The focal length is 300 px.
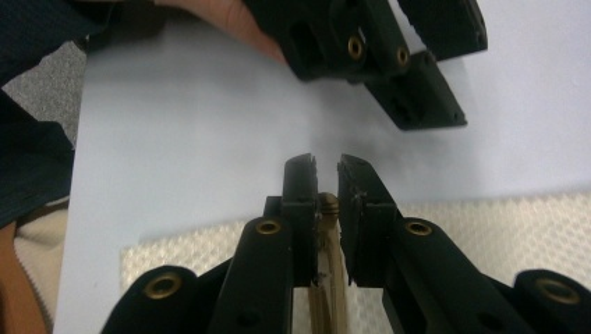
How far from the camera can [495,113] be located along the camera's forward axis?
158 millimetres

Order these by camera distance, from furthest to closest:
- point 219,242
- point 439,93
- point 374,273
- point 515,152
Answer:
point 515,152 → point 219,242 → point 439,93 → point 374,273

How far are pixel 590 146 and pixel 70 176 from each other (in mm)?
368

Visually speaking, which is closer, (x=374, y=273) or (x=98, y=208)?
(x=374, y=273)

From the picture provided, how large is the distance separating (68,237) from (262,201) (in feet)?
0.278

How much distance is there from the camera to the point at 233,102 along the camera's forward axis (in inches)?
6.03

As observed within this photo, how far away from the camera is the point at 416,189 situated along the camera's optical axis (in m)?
0.144

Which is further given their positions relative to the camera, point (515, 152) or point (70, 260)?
point (515, 152)

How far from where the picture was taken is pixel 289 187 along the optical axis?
78 millimetres

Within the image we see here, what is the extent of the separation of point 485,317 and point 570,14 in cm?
22.3

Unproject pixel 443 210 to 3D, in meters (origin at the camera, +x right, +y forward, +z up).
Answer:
(0.068, 0.137, -0.020)

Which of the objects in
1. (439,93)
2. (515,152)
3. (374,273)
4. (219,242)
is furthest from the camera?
(515,152)

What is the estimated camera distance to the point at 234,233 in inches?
5.09

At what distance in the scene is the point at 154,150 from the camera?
0.471 ft

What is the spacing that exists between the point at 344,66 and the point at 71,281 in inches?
5.39

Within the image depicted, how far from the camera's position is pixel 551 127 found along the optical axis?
15.7 cm

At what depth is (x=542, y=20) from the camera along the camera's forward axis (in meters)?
0.179

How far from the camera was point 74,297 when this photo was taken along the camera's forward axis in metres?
0.123

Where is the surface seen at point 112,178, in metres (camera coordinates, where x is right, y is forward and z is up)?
(-0.084, 0.139, -0.006)

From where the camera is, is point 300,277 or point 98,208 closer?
point 300,277

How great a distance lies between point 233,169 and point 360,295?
0.258 feet

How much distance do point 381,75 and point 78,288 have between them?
0.469 feet

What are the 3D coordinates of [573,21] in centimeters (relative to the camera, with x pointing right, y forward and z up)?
(16.5, 17.9, 8.6)
